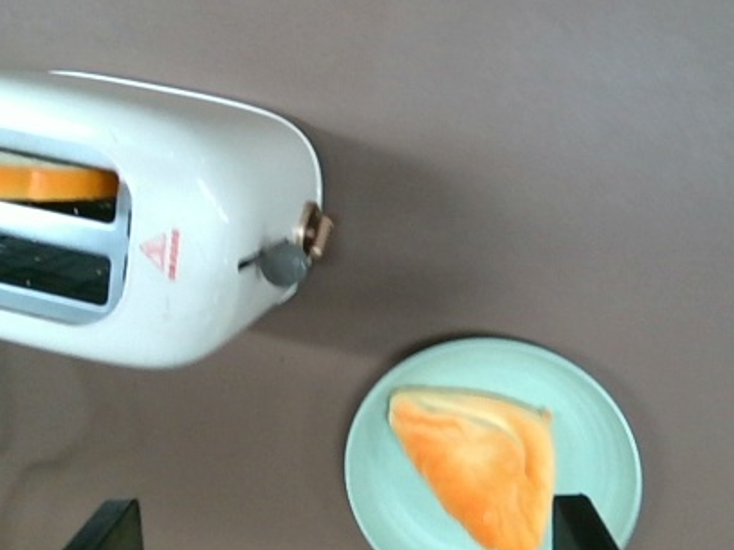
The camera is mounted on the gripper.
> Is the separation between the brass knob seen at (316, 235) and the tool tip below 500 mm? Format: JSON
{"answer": true}
